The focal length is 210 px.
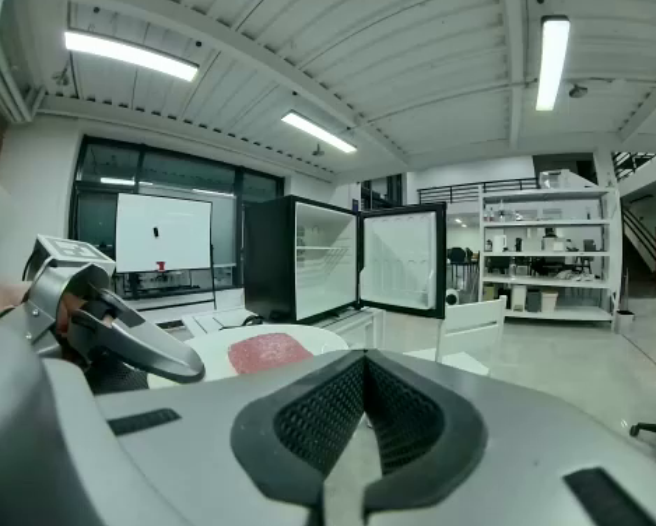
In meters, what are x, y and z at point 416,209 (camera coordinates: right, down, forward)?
(0.357, -0.221, 0.796)

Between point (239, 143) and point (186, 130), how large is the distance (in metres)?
0.933

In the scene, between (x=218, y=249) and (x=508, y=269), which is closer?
(x=508, y=269)

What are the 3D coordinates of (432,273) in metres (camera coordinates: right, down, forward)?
(0.402, 0.045, 0.752)

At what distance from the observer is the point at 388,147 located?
3.116 meters

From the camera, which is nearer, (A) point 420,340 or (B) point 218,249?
(A) point 420,340

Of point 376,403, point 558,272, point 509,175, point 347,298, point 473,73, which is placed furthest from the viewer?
point 509,175

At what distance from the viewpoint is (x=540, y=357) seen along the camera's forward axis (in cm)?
134.0

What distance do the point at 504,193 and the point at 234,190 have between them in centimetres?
461.8

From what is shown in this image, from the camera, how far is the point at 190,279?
139.19 inches

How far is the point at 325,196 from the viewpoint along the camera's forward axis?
485.5cm

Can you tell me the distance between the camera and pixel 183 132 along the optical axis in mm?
2772

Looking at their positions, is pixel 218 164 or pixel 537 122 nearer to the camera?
pixel 537 122

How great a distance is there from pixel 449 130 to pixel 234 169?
3944 mm

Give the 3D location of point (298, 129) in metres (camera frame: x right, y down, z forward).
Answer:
(-0.524, -2.088, 3.015)

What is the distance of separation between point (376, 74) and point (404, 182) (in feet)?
10.145

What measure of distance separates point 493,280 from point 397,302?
2448 millimetres

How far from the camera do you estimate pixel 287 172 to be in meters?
4.365

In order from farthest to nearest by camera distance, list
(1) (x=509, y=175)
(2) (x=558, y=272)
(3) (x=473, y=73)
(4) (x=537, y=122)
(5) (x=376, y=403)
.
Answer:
(1) (x=509, y=175), (2) (x=558, y=272), (4) (x=537, y=122), (3) (x=473, y=73), (5) (x=376, y=403)

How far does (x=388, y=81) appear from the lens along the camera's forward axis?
179.7 centimetres

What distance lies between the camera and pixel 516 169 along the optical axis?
9.677 ft

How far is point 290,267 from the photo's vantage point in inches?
29.28

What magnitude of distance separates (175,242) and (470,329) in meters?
3.379
